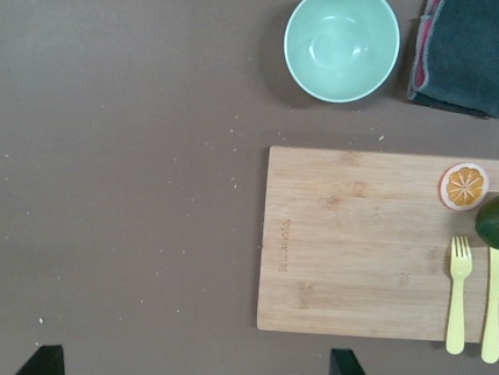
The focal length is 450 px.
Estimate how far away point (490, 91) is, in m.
0.505
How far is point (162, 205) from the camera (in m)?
0.568
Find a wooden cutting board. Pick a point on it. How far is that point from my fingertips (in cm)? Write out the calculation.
Where the fingertips would meet: at (201, 359), depth ~ 16.4 cm
Wooden cutting board: at (361, 228), depth ~ 55.0 cm
Forward = object depth - fingertip depth = 55.0 - 16.4 = 38.6 cm
Right of the fingertips ~ 17.0 cm
Down from the fingertips ~ -1.9 cm
Distance = sqrt(forward**2 + right**2 + down**2) = sqrt(38.6**2 + 17.0**2 + (-1.9)**2) = 42.2 cm
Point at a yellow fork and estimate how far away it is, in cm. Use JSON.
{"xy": [462, 263], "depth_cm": 54.4}
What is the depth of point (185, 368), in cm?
61.5
